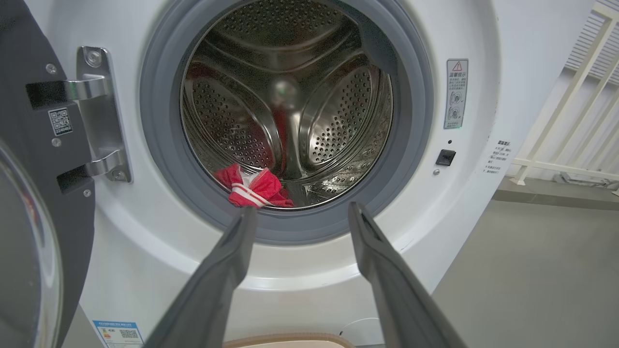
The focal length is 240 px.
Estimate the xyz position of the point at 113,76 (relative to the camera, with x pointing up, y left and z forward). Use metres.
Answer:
(0.085, 0.181, 0.213)

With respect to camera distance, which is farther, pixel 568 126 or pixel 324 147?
pixel 568 126

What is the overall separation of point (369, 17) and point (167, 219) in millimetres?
321

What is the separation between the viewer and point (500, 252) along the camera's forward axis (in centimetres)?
88.6

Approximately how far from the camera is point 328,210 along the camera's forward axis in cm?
37.0

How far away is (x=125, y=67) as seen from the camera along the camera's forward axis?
21.3 centimetres

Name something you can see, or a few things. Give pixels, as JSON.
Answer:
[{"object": "washing machine door", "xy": [29, 144]}]

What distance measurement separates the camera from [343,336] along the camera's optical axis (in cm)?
44.5

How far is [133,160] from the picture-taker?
0.830 feet

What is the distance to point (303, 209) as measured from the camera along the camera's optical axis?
1.228 feet

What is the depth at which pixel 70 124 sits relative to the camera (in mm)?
185

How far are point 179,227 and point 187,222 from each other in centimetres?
1.3

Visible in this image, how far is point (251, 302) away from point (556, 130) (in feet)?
6.003

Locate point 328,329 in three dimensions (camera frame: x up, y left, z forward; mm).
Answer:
(-296, -36, 426)

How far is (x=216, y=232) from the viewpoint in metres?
0.314

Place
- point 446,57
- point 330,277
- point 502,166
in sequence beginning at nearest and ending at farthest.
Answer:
point 446,57 < point 502,166 < point 330,277

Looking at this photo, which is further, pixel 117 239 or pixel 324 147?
pixel 324 147

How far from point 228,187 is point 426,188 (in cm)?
29.0
